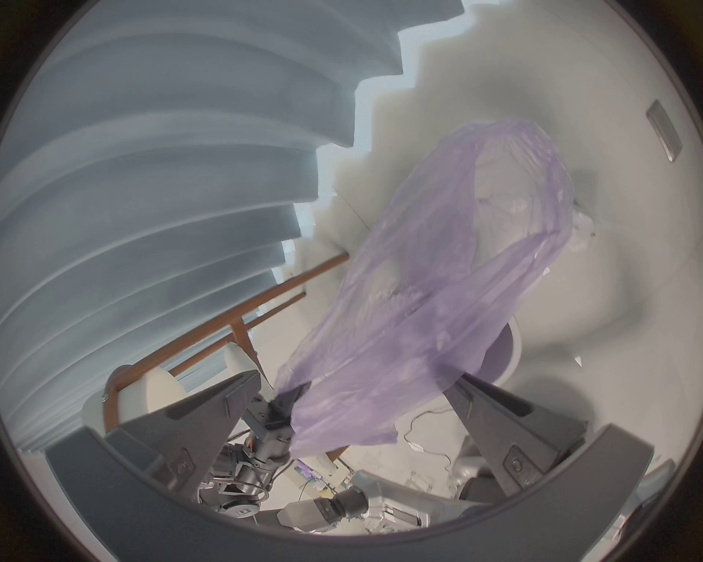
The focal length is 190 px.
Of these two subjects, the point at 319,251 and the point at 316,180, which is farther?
the point at 319,251

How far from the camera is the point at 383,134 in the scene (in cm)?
38.6

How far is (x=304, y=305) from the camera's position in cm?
91.4

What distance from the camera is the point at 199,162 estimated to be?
0.267 metres

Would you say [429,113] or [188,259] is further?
[188,259]

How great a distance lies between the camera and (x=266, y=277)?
2.806 ft

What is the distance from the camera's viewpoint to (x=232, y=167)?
1.060 ft

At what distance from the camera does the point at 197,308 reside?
0.622 m

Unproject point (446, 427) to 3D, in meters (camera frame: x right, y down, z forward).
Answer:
(0.430, 0.652, 0.656)

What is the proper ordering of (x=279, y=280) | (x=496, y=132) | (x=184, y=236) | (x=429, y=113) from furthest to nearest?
(x=279, y=280) → (x=184, y=236) → (x=429, y=113) → (x=496, y=132)

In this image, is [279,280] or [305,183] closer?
[305,183]

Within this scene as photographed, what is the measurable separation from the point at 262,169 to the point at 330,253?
35.5 centimetres

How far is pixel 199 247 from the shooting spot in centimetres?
40.8

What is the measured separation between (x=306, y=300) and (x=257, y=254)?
0.321 m

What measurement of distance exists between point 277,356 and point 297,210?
1336mm

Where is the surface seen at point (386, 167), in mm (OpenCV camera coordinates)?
(90, -281, 420)

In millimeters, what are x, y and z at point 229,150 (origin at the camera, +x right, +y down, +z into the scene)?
(-252, -272, 302)

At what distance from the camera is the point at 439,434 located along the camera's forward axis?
0.696 m

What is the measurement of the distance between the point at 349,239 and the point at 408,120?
0.364 metres

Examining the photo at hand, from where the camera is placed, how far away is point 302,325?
1.009 m

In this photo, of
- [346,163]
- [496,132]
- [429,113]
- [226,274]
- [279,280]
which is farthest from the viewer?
[279,280]

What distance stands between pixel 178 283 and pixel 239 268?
0.719 ft

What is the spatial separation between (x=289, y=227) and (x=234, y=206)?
0.862 feet
